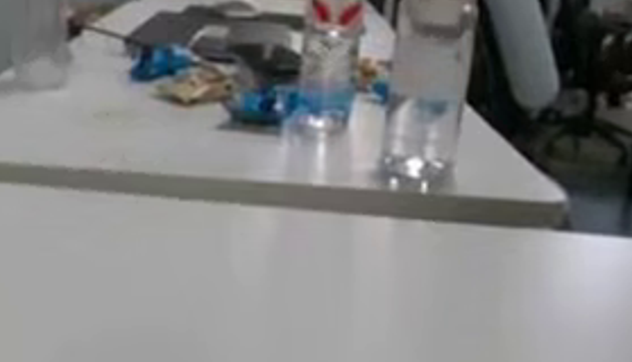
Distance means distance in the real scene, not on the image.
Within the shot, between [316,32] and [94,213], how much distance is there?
344mm

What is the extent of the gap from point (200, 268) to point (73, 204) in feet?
0.434

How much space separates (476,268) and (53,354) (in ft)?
0.885

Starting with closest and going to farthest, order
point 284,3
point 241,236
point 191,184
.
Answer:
point 241,236 < point 191,184 < point 284,3

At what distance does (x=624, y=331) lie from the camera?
0.425m

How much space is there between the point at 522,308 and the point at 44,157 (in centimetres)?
40.3

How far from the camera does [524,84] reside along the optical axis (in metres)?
2.233

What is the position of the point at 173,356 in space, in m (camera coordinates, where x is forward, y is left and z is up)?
(0.360, 0.070, -0.086)

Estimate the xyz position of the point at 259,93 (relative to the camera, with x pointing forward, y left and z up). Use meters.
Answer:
(0.862, 0.065, 0.097)

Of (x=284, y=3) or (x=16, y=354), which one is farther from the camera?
(x=284, y=3)

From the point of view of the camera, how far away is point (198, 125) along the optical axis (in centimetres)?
75.8

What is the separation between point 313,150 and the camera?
707 mm

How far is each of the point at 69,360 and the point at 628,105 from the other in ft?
14.917

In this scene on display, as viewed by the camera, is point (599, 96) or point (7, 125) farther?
point (599, 96)

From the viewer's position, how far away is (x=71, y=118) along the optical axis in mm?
745

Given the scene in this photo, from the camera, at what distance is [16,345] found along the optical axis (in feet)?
1.166

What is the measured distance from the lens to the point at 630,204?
10.287 feet

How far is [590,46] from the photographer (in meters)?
3.654

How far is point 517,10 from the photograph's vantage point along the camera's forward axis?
2.148m

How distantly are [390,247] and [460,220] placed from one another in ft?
0.452

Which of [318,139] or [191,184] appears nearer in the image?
[191,184]

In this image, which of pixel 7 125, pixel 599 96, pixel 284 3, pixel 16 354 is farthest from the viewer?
pixel 599 96

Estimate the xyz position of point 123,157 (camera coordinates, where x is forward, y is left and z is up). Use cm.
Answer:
(64.0, 16.4, 1.9)
